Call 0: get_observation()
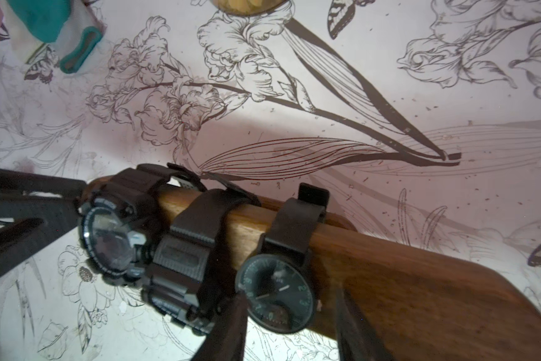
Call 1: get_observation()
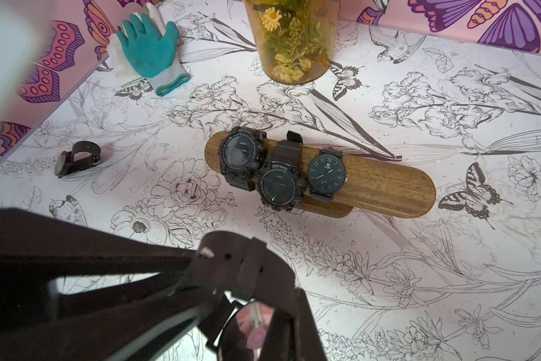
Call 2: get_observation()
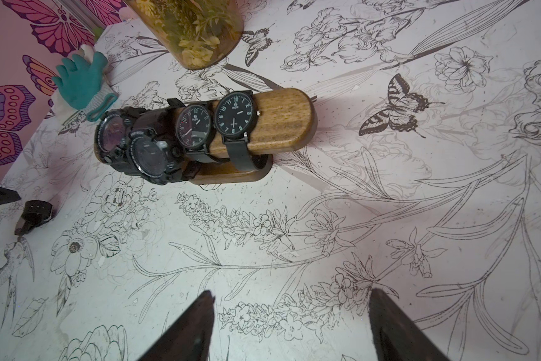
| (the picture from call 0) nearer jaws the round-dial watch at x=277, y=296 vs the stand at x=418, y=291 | The round-dial watch. |
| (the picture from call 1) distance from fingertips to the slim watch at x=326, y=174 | 0.141 m. |
